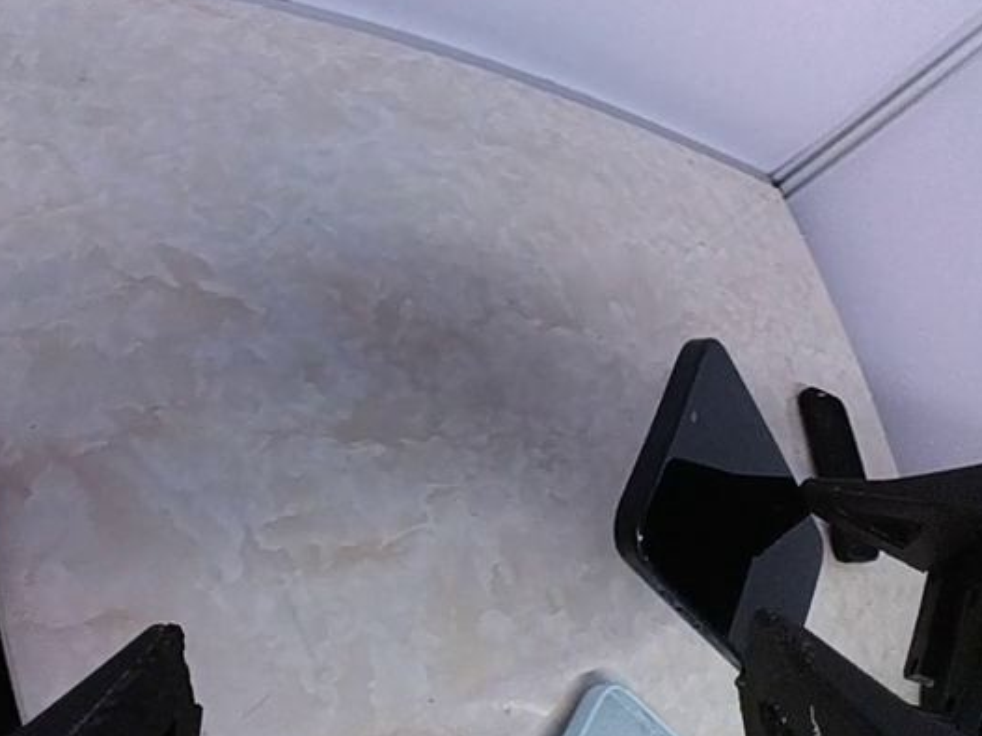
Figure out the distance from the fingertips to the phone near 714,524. 4.5 inches
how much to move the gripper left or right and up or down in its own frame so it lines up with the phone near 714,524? right: 3.0 inches; down: 1.6 inches
